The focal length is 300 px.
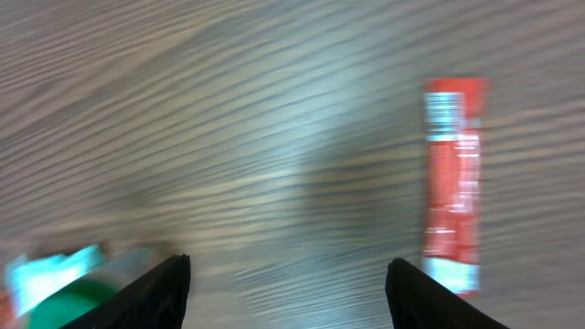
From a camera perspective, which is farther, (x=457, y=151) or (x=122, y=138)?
(x=122, y=138)

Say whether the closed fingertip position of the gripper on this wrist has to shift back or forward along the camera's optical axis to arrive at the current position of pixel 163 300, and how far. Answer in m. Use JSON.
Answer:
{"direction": "back", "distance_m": 0.018}

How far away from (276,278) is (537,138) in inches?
8.27

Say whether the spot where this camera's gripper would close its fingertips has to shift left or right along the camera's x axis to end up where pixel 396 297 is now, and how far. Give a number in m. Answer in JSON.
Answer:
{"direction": "right", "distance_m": 0.031}

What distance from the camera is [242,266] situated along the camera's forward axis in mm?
240

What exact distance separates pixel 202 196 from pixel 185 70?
0.100 m

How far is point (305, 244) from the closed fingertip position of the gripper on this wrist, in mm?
138

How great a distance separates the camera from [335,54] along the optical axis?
20.9 centimetres

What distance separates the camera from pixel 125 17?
23.1 cm

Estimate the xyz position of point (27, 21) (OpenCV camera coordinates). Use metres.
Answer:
(-0.218, -0.118, 0.245)

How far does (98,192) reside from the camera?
0.253 m

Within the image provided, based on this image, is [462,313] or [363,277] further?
[363,277]

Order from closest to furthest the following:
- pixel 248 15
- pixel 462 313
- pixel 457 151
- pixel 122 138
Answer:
pixel 462 313 < pixel 457 151 < pixel 248 15 < pixel 122 138

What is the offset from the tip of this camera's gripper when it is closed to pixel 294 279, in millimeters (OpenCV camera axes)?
(4, 57, 139)

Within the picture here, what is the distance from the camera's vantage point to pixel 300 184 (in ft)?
0.735

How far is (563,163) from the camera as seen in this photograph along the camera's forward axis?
0.636 feet

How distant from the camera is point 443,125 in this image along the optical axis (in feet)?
0.644

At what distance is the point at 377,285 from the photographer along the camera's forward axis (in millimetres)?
224

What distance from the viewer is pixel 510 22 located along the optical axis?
0.621 ft

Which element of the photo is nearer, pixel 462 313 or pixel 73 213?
pixel 462 313

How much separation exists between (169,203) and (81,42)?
0.490 ft

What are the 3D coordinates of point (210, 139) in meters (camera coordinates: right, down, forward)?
(-0.062, -0.019, 0.231)

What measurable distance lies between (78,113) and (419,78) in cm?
27.1

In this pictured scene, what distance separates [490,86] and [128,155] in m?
0.275

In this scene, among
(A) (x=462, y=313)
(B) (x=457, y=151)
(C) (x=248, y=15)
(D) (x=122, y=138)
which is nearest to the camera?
(A) (x=462, y=313)

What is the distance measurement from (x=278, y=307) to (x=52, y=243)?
0.700 feet

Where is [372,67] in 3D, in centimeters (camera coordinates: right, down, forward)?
(5.7, -6.7, 20.6)
